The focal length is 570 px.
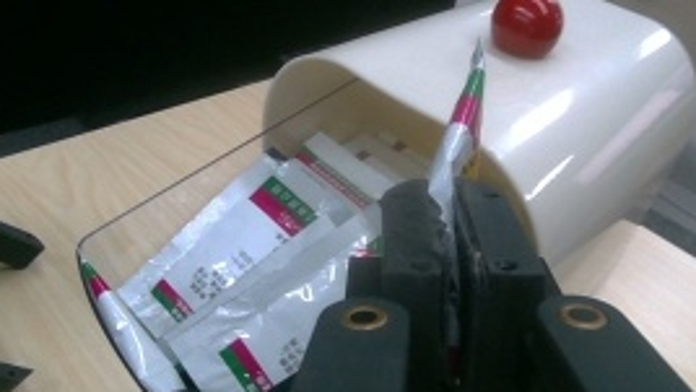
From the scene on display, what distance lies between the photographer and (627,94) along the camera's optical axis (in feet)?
0.663

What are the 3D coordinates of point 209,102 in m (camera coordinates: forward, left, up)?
(0.538, 0.129, 0.088)

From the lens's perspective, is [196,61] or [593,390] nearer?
[593,390]

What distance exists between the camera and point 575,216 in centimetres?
17.0

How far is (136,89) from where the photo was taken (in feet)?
3.044

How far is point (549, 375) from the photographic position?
66mm

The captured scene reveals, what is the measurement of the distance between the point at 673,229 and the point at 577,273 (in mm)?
1470

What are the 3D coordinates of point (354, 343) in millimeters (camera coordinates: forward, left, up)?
(66, -1, -17)

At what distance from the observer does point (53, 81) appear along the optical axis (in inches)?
32.70

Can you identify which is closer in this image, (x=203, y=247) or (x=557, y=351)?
(x=557, y=351)

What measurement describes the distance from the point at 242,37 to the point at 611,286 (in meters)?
0.796

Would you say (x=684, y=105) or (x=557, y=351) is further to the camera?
(x=684, y=105)

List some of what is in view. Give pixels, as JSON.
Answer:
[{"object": "thin sachet", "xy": [463, 131]}]

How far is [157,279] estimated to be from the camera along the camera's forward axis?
0.698ft

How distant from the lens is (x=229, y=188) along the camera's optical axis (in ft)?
0.756

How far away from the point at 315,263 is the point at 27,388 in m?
0.225

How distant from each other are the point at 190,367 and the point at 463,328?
99mm

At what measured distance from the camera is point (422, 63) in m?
0.188
